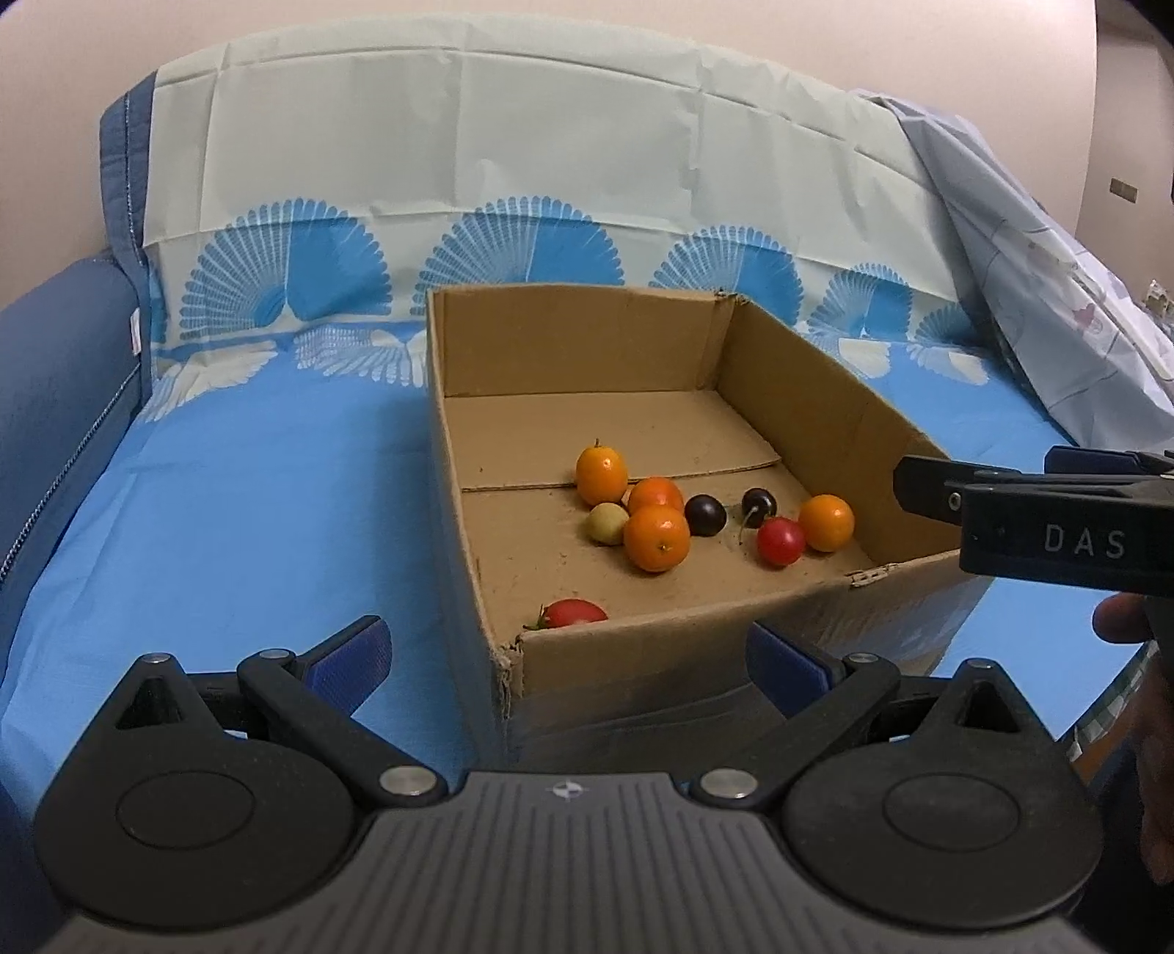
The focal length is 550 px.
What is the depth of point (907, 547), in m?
0.31
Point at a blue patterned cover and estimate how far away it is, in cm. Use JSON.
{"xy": [243, 514], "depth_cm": 37.0}
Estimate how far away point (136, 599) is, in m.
0.29
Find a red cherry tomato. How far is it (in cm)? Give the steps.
Location: (779, 541)
Endpoints: (781, 516), (781, 568)
Span in the image = 568 − 516 = 52 px
Actual span ≈ 3.3 cm
Distance from the camera = focal length × actual span / span in the image = 550 × 3.3 / 52 = 34.9 cm
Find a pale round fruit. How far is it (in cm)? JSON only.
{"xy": [607, 523], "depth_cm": 34.4}
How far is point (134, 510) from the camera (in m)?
0.35
